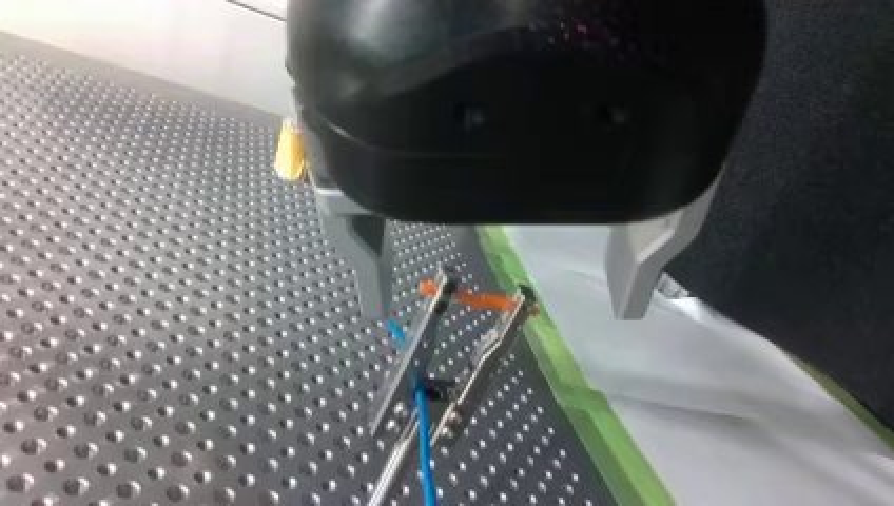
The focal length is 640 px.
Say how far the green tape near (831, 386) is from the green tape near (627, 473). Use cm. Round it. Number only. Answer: 45
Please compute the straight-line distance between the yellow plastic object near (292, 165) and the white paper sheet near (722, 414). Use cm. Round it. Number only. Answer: 43
